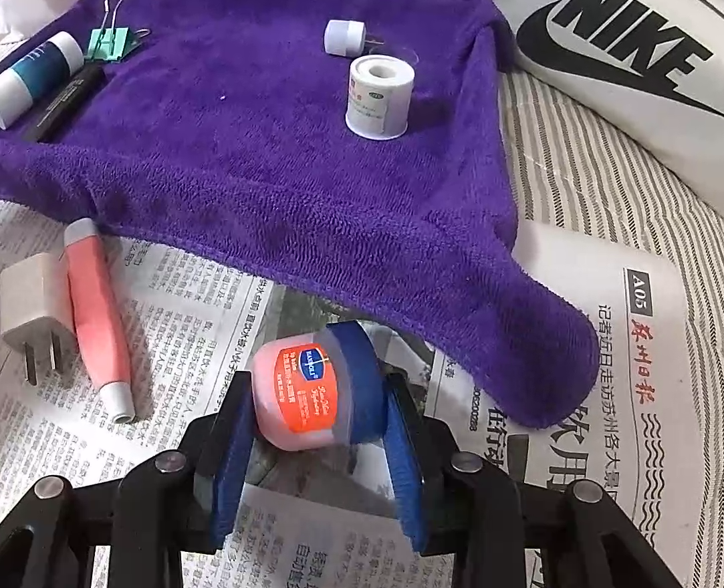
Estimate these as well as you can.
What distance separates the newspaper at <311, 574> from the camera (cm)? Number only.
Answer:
9.7
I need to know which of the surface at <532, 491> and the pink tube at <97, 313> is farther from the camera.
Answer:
pink tube at <97, 313>
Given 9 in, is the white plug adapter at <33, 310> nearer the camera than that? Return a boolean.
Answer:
true
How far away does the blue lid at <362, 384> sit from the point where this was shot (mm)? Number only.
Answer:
107
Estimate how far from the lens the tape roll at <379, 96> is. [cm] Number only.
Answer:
16.1
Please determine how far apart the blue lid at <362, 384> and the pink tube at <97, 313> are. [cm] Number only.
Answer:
9.2
